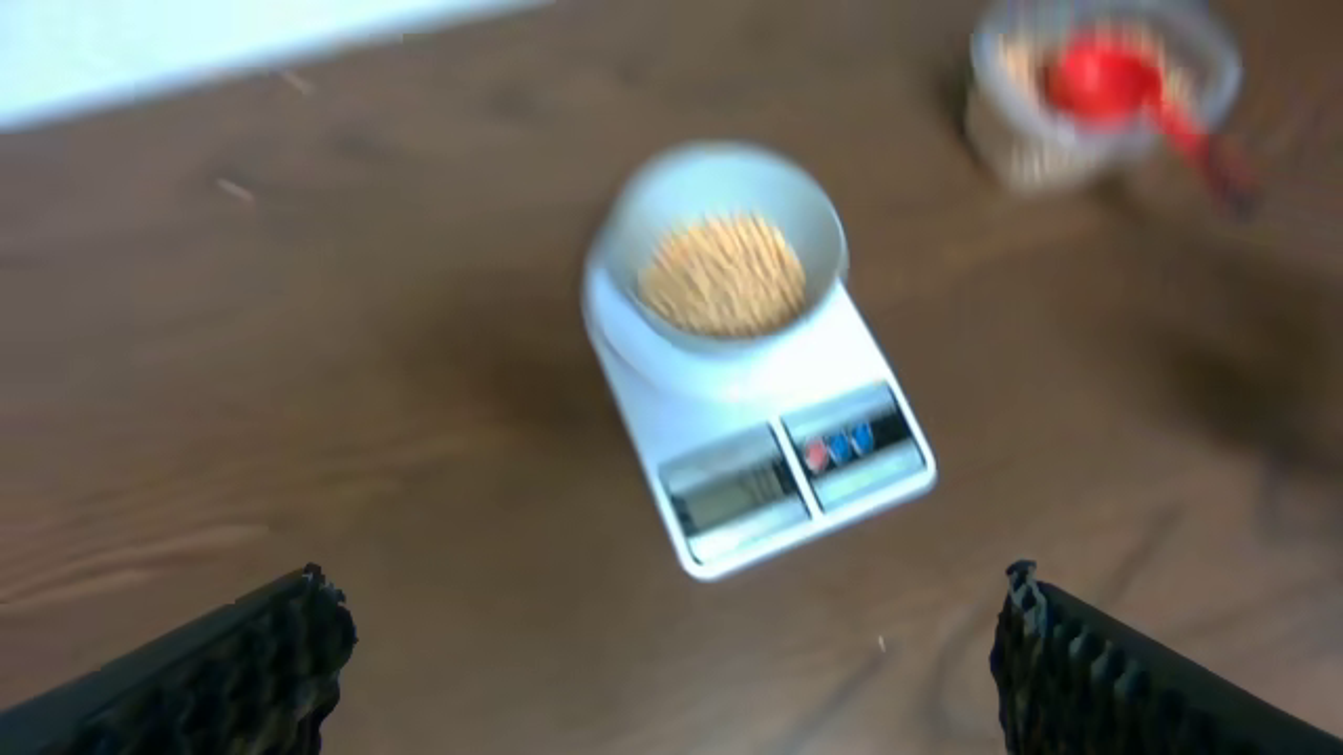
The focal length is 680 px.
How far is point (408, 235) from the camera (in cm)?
43.8
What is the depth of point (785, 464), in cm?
36.9
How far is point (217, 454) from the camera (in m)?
0.38
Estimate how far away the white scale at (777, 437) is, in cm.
40.0
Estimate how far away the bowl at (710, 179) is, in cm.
36.5
